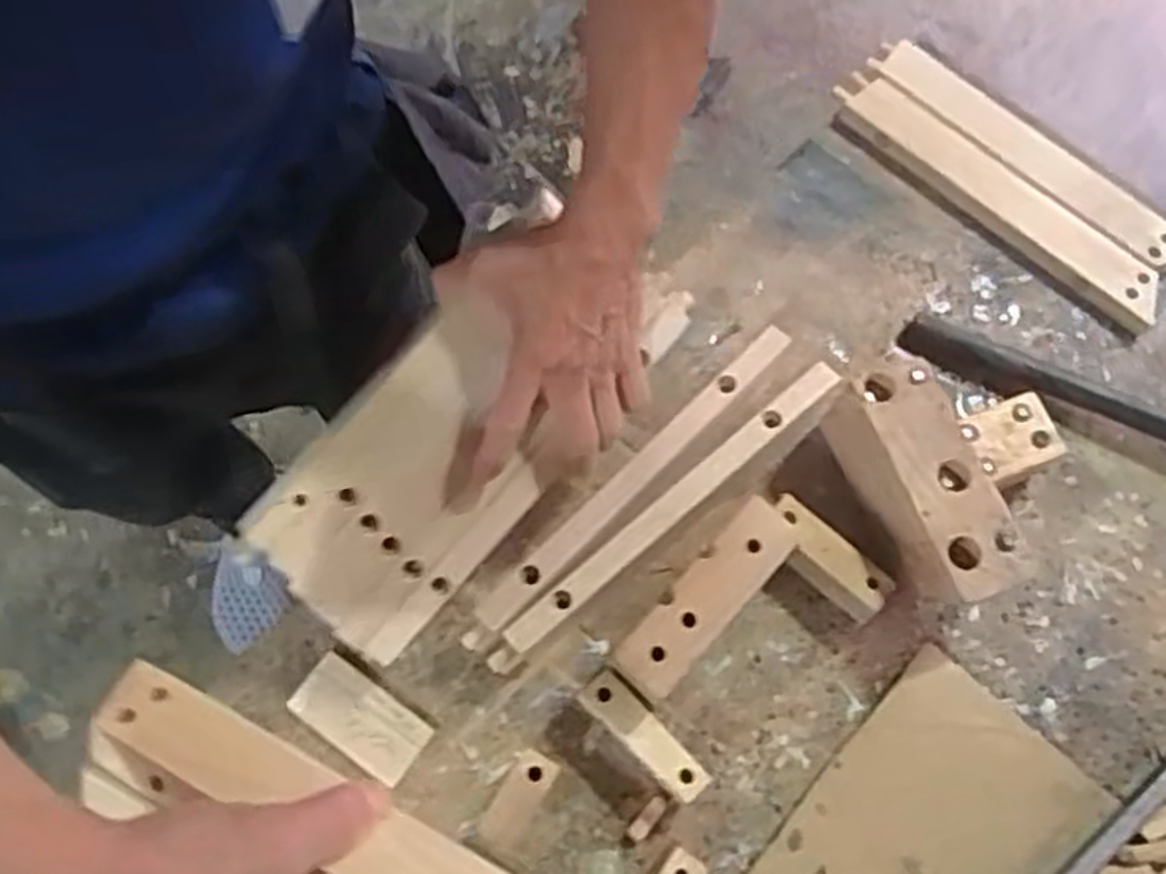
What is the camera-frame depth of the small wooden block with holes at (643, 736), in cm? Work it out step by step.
Opposite edges: (589, 682), (700, 794)
Actual size parallel to the image plane ≈ 10.1 cm
Size in pixels = √((700 - 589)² + (794 - 682)²) = 158 px
Focal length ≈ 1010 px
Depth = focal length · actual size / size in pixels = 1010 · 10.1 / 158 = 64.6 cm
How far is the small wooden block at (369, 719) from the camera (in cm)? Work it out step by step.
Opposite edges: (305, 677), (414, 762)
Actual size parallel to the image plane ≈ 9.0 cm
Size in pixels = √((414 - 305)² + (762 - 677)²) = 138 px
Depth = focal length · actual size / size in pixels = 1010 · 9.0 / 138 = 65.9 cm
